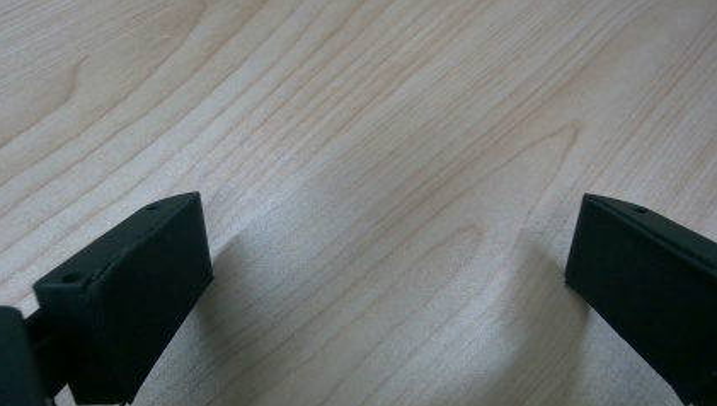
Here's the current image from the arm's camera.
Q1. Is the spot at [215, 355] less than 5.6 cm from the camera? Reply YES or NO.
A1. NO

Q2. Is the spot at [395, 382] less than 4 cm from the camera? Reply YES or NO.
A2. NO

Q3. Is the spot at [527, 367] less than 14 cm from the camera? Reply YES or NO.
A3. YES

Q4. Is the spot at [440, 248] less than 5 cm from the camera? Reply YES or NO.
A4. NO

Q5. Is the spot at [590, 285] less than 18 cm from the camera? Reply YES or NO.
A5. YES

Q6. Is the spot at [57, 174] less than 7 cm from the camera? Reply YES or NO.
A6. NO

